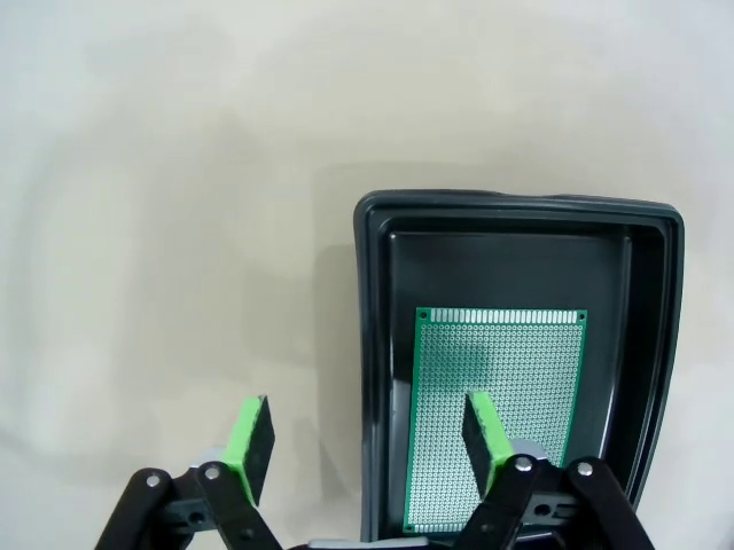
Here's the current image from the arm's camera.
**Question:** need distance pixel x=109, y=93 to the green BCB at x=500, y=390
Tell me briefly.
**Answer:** Estimated: 240 mm.

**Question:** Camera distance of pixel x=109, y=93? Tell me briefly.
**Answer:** Estimated at 166 mm.

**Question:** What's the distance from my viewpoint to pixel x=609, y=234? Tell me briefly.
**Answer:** 162 mm.

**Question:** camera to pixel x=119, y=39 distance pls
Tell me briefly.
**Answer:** Maybe 163 mm.

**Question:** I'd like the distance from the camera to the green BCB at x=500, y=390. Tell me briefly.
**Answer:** That's 175 mm.

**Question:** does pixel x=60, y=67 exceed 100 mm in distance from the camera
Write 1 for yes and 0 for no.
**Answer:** 1

